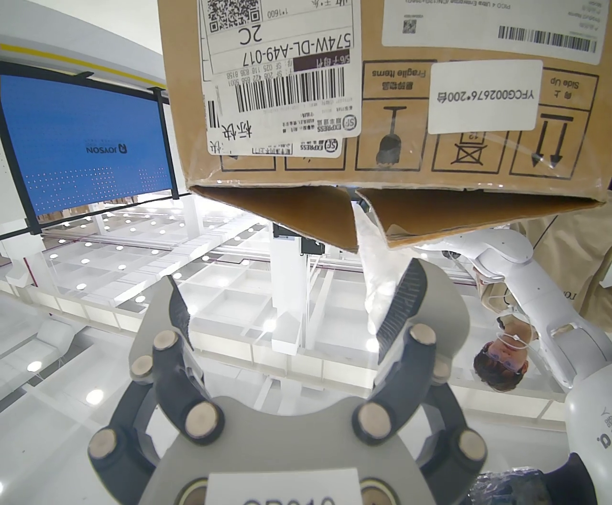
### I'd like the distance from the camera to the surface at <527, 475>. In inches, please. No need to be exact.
14 in

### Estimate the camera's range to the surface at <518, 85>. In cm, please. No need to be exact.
9 cm

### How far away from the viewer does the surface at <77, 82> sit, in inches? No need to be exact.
54 in

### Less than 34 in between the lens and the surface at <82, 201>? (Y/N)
N

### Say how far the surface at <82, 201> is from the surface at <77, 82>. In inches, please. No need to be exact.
33 in

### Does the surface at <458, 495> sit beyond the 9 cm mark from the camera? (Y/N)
N

